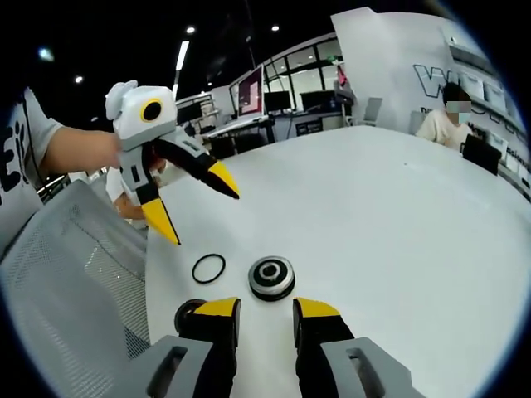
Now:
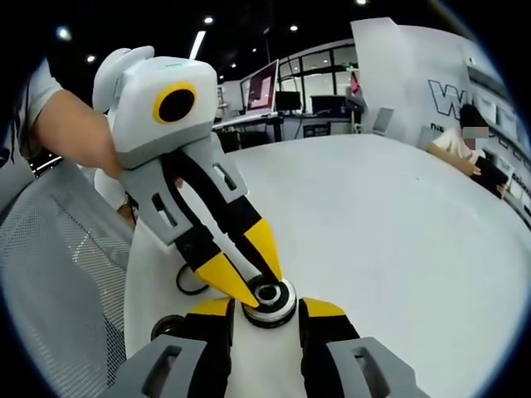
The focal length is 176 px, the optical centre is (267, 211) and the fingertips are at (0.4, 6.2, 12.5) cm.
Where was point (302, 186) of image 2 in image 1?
[296, 183]
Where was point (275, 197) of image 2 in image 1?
[271, 196]
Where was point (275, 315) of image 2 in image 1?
[276, 288]
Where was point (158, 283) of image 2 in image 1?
[176, 279]
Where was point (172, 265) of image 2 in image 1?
[187, 263]
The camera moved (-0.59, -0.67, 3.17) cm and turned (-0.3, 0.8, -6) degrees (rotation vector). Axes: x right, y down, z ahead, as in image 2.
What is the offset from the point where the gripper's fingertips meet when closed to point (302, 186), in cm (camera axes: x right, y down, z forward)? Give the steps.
Match in image 1: (296, 183)
Lens distortion: small
With the camera's turn undone = (296, 183) rotated by (0.3, -0.8, 6) degrees = (296, 185)
Shift in x = 296 - 302 = -6 px, too small to triangulate
Depth ~ 29.9 cm
Right of the camera ~ 6.2 cm
Down from the camera ~ -4.3 cm
Offset = (right, down, depth) - fingertips = (6.2, -4.3, 29.9) - (0.4, 6.2, 12.5) = (5.8, -10.5, 17.4) cm
Between the fingers? no
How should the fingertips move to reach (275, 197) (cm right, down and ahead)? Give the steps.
Match in image 1: (271, 196)
Lens distortion: small
With the camera's turn undone = (271, 196) rotated by (0.3, -0.8, 6) degrees = (270, 195)
Shift in x = 270 - 275 = -5 px, too small to triangulate
Depth ~ 27.5 cm
Right of the camera = (x - centre x) * depth / focal length = (275 - 267) * 27.5 / 176 = 1.2 cm
Down from the camera = (y - centre y) * depth / focal length = (197 - 211) * 27.5 / 176 = -2.2 cm
Offset = (right, down, depth) - fingertips = (1.2, -2.2, 27.5) - (0.4, 6.2, 12.5) = (0.8, -8.4, 15.0) cm
Between the fingers? no
